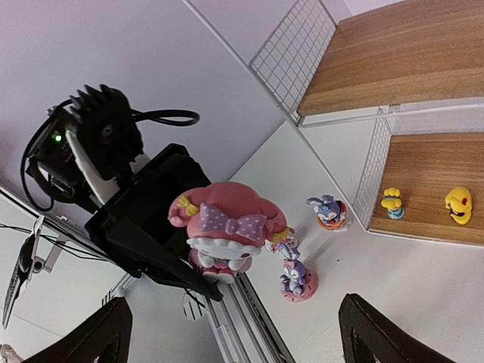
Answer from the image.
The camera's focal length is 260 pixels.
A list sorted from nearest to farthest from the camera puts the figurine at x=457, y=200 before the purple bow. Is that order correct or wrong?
wrong
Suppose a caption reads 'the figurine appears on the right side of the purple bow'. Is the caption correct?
yes
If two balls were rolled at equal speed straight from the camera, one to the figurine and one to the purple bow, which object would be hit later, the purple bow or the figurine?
the figurine
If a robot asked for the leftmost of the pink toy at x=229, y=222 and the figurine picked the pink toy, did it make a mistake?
no
